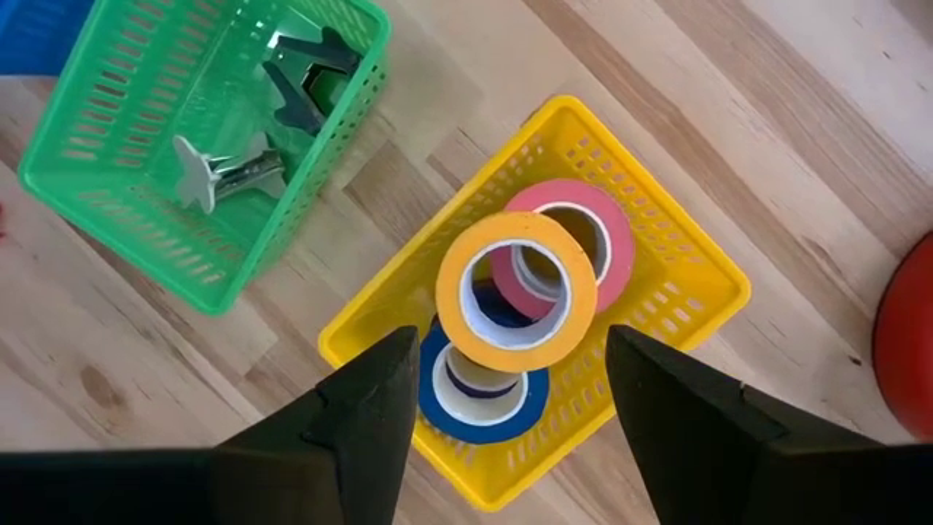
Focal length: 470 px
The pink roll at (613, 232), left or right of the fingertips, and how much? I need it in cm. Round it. right: 5 cm
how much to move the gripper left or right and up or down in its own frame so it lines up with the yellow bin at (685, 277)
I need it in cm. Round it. right: 9 cm, then down: 3 cm
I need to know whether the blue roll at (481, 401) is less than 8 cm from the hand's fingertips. no
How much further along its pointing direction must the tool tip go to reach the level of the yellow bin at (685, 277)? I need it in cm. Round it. 11 cm
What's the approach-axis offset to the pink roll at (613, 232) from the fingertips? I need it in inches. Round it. 4 in
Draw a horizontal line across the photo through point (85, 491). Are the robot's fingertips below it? no
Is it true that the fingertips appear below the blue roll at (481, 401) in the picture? no
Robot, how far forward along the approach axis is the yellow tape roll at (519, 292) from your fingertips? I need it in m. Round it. 0.09 m
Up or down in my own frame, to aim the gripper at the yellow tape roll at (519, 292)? down
